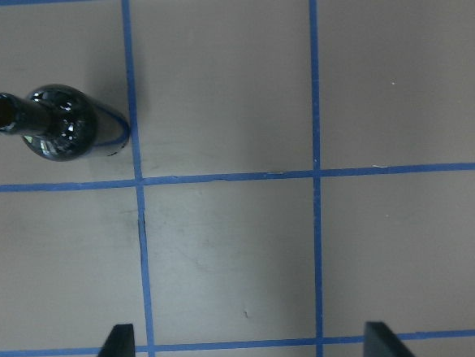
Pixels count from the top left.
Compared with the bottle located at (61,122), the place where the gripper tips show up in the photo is lower.
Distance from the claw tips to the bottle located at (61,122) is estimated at 9.8 inches.
